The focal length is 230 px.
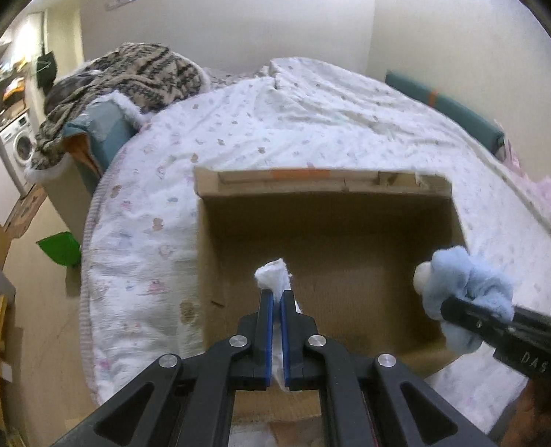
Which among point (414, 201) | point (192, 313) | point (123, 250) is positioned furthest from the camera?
point (123, 250)

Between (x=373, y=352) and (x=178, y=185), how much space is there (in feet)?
1.407

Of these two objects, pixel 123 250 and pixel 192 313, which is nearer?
pixel 192 313

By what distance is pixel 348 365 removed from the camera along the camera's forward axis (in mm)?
63

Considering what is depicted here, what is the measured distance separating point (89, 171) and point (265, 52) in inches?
56.28

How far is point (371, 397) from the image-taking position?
58mm

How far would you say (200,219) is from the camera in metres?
0.171

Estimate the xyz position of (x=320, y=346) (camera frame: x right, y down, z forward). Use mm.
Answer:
(17, 45, 74)

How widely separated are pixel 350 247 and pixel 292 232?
0.266ft

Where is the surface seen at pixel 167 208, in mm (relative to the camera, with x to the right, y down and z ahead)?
(-188, -28, 364)

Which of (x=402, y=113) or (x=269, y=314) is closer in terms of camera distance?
(x=269, y=314)

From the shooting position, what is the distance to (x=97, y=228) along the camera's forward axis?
278mm

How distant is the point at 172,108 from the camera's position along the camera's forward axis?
1.946ft

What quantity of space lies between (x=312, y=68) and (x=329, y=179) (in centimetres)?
109.1

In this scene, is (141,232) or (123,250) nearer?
(123,250)

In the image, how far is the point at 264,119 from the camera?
2.379 feet

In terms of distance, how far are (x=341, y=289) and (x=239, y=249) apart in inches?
5.22

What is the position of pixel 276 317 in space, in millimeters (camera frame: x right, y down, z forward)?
(0, 49, 111)

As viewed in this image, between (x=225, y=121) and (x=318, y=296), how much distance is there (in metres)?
0.595

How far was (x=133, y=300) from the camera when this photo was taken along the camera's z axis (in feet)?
0.778

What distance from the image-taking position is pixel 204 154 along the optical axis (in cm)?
49.5

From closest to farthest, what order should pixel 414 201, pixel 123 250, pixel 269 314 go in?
pixel 269 314
pixel 414 201
pixel 123 250

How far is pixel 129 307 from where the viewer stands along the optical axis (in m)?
0.229
